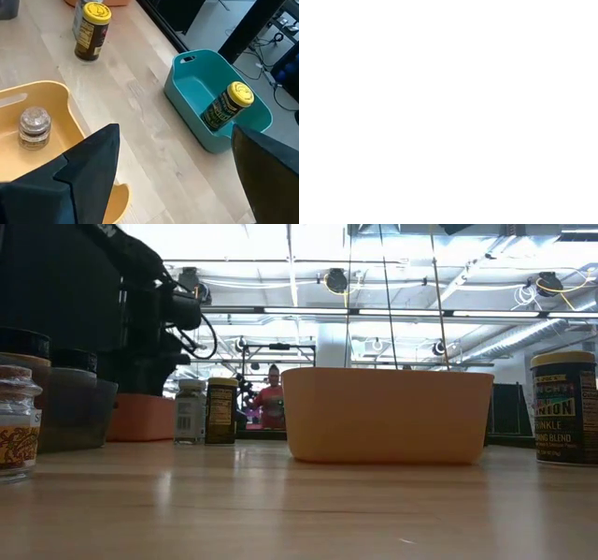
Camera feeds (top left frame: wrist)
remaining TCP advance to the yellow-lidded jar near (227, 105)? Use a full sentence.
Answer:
The forward distance from the fingertips along the approach axis to the yellow-lidded jar near (227, 105) is 30.6 cm.
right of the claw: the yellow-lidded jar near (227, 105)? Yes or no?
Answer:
yes
